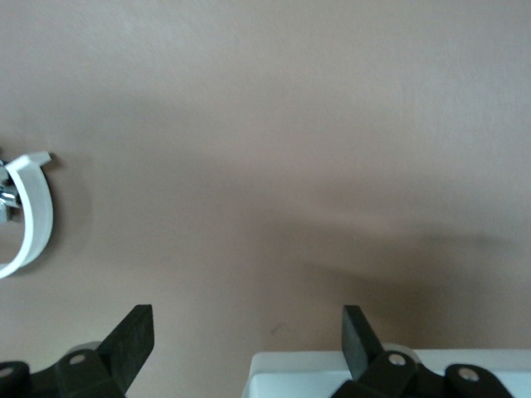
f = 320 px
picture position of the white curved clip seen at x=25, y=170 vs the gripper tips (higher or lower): Higher.
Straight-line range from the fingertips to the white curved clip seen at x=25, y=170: 25 centimeters.
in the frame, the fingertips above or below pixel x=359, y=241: Below.
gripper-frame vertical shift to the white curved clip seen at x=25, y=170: Up: 8 centimeters.
